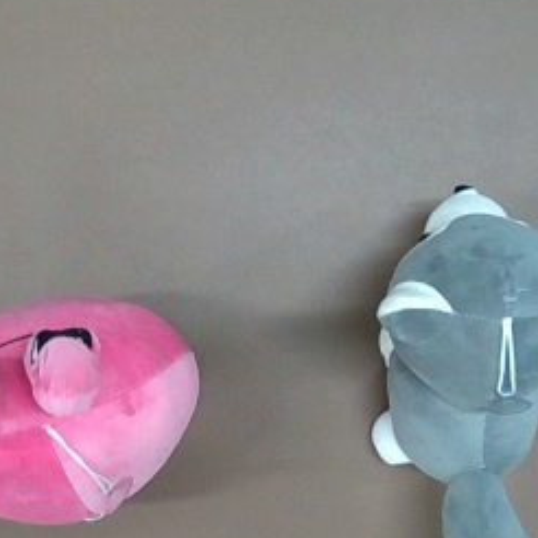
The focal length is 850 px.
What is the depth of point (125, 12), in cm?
61.9
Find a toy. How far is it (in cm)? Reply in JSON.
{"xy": [55, 403], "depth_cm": 45.3}
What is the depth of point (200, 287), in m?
0.63
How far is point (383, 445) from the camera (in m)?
0.61
